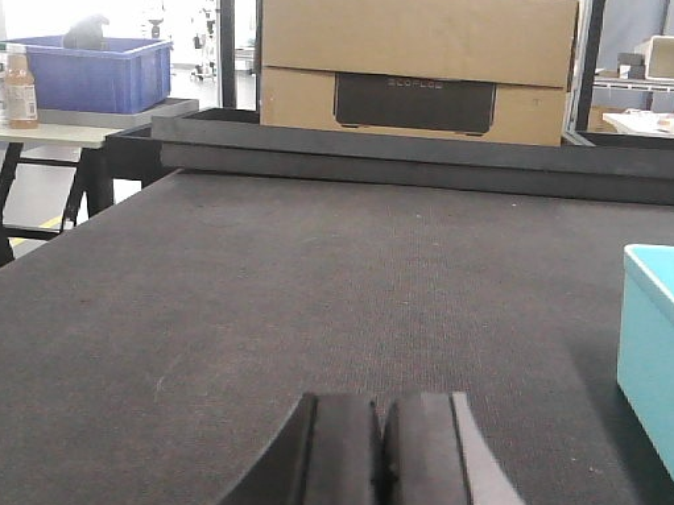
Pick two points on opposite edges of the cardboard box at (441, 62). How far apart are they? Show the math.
Physical size ≈ 47.3 cm
Opposite edges: (260, 49), (570, 72)
Apparent size = sqrt((570 - 260)^2 + (72 - 49)^2) = 311 px
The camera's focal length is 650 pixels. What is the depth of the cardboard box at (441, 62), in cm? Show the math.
Distance = focal length * physical size / apparent size = 650 * 47.3 / 311 = 98.9 cm
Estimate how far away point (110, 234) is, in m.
0.729
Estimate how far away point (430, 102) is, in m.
0.987
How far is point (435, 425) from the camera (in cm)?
9.6
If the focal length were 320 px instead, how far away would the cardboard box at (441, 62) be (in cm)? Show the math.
Distance = focal length * physical size / apparent size = 320 * 47.3 / 311 = 48.7 cm
